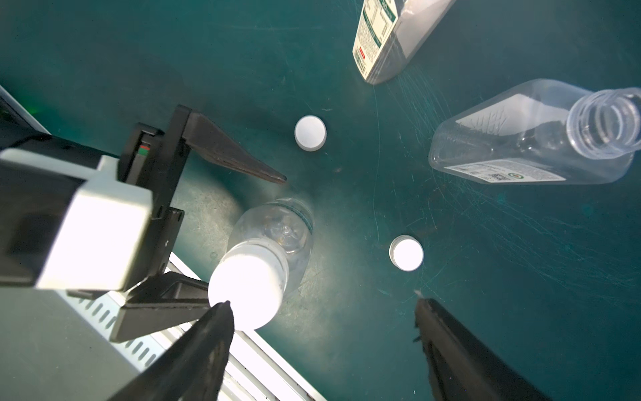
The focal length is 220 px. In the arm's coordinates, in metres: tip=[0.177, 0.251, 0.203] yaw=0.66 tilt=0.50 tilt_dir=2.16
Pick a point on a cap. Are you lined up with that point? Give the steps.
Cap: at (246, 288)
Going straight down, the gripper lands at: (316, 236)
Offset right in the image ≈ -0.036 m
Offset up in the image ≈ 0.006 m (measured in the arm's xy plane; from this camera angle, the point appears below the landing spot)
Image right, in the arm's axes = (cos(yaw), sin(yaw)) = (cos(0.66), sin(0.66)) = (0.790, 0.613)
Image up, in the arm's axes = (-sin(yaw), cos(yaw)) = (-0.613, 0.790)
Move = offset right × image right + offset up × image up = -0.036 × (0.790, 0.613) + 0.006 × (-0.613, 0.790) = (-0.032, -0.017) m
Goal = tip + move = (0.177, 0.251) + (-0.032, -0.017) = (0.145, 0.234) m
Distance to move = √((-0.032)² + (-0.017)²) = 0.036 m
Lined up (within 0.02 m)? 0.036 ≥ 0.02, so no
